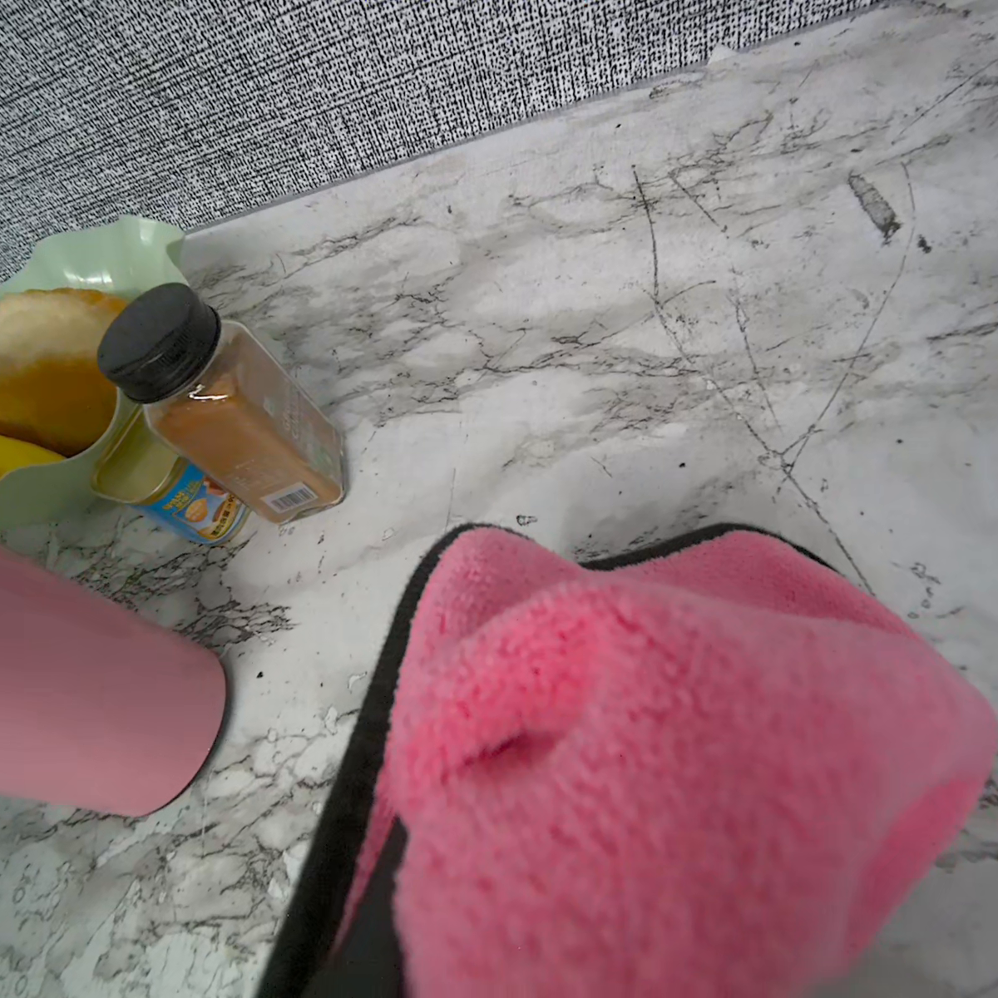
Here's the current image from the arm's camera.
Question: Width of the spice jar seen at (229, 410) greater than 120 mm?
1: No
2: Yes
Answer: 1: No

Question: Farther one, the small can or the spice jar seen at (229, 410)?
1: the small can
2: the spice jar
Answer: 1: the small can

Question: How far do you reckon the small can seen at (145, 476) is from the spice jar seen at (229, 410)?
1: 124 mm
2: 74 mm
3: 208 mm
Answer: 2: 74 mm

